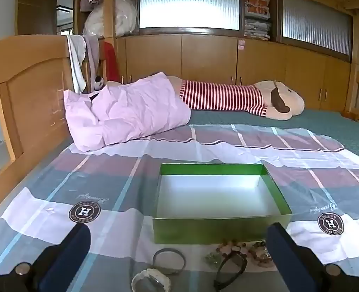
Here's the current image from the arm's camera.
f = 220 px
### what depth is the black strap watch at pixel (230, 270) at
Use centimeters.
roughly 33.3 centimeters

### What is the depth value of the white watch at pixel (151, 286)? Use centimeters.
roughly 30.3 centimeters

### How far into the scene is the point at (195, 183), counting from the camera? Use centimeters.
roughly 56.2 centimeters

### What's the camera's distance to the point at (354, 125)? Use centimeters.
roughly 118.9 centimeters

